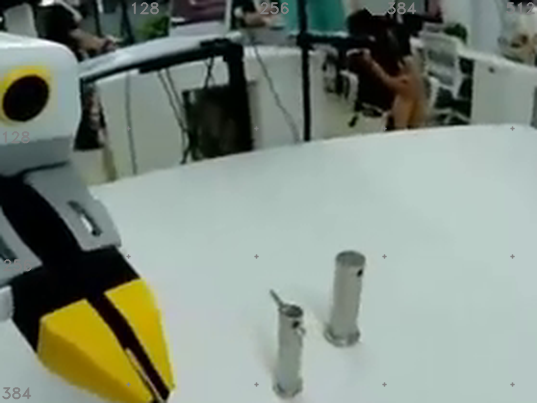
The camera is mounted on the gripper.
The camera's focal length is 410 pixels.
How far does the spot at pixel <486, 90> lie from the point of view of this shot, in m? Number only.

3.03

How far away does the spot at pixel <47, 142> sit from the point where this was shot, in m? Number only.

0.17

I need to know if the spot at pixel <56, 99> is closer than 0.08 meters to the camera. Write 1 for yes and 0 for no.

0

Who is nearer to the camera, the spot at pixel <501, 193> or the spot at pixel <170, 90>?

spot at pixel <501, 193>

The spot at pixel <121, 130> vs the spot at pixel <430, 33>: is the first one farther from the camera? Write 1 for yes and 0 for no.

0

